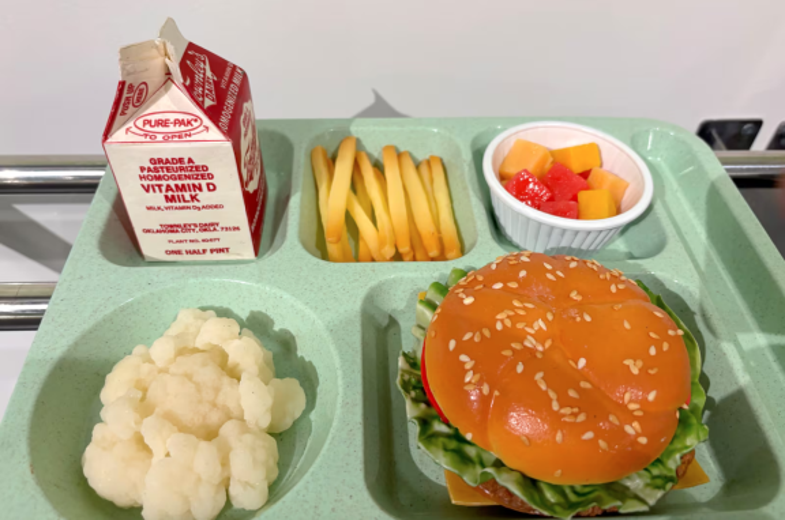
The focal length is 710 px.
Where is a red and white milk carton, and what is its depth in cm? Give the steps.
Pixel: (186, 153)
Opposite edges: (161, 27), (210, 259)
Size in pixels = sqrt((210 - 161)^2 + (259 - 27)^2) = 237 px
Actual size ≈ 9.9 cm
Distance = focal length * actual size / size in pixels = 710 * 9.9 / 237 = 29.7 cm
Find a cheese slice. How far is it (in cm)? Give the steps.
Pixel: (480, 498)
Opposite edges: (447, 490), (706, 477)
Size in pixels = sqrt((706 - 447)^2 + (490 - 477)^2) = 259 px
Actual size ≈ 10.2 cm
Distance = focal length * actual size / size in pixels = 710 * 10.2 / 259 = 28.0 cm
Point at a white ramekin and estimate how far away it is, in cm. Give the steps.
Pixel: (558, 226)
Opposite edges: (491, 192), (653, 189)
Size in pixels = sqrt((653 - 491)^2 + (192 - 189)^2) = 162 px
Actual size ≈ 7.9 cm
Distance = focal length * actual size / size in pixels = 710 * 7.9 / 162 = 34.6 cm
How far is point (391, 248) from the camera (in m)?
0.348
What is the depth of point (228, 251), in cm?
32.8
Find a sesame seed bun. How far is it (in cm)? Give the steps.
Pixel: (558, 368)
Opposite edges: (435, 319), (678, 419)
Size in pixels = sqrt((678 - 435)^2 + (419 - 319)^2) = 263 px
Actual size ≈ 9.6 cm
Distance = focal length * actual size / size in pixels = 710 * 9.6 / 263 = 25.9 cm
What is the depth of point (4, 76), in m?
0.431
